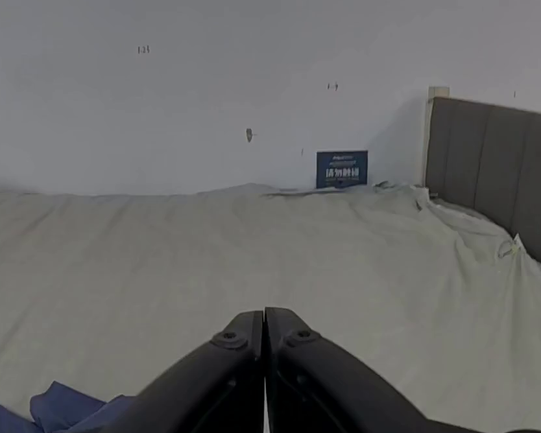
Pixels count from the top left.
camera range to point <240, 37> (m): 1.037
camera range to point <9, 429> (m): 0.310
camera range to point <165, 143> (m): 1.143
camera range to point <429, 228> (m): 0.788
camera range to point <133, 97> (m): 1.081
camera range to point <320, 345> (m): 0.088
